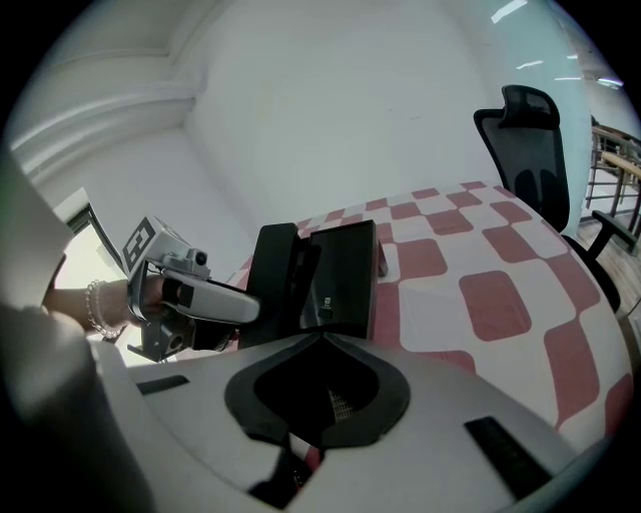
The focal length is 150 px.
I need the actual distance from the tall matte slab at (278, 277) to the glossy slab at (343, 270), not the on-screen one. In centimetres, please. 5.8 centimetres.
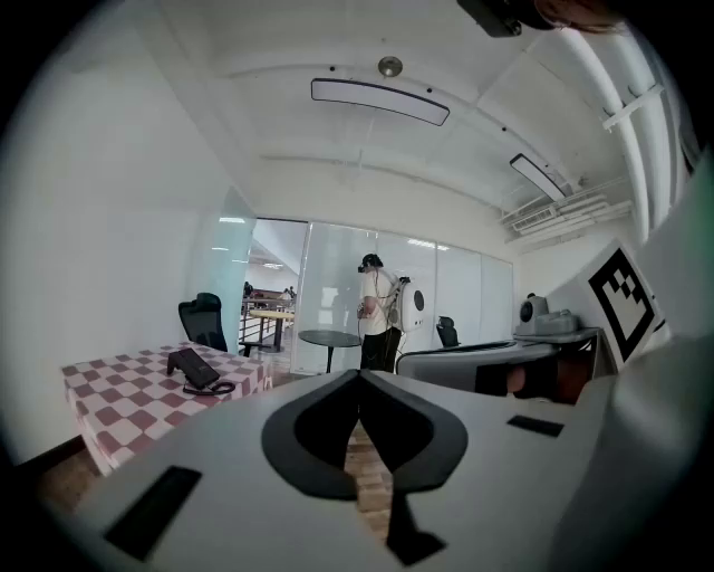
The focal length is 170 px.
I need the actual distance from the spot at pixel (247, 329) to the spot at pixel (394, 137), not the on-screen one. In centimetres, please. 426.0 centimetres.
